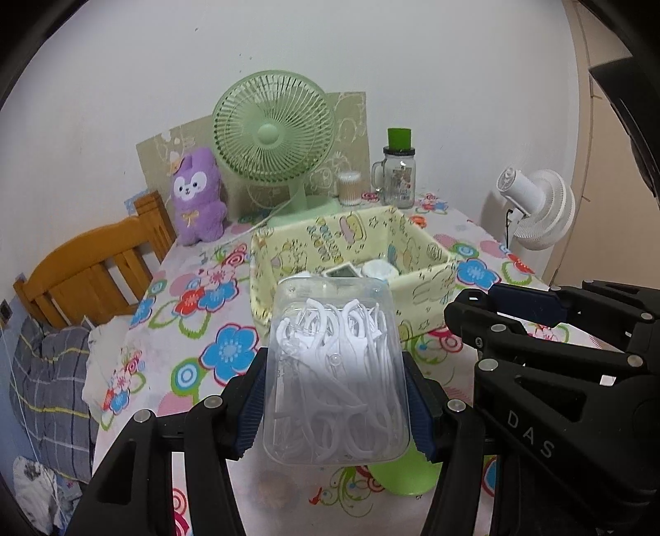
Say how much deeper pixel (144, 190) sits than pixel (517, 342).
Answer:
42.4 cm.
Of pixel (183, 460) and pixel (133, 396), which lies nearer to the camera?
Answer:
Pixel (183, 460).
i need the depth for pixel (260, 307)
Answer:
20.0 cm.
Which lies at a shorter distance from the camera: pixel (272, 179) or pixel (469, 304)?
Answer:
Pixel (469, 304).
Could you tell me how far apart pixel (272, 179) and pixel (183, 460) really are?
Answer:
44.1 cm.
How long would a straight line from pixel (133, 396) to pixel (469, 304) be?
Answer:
38.3 cm.
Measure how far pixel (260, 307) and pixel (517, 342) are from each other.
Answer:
17.8 cm.
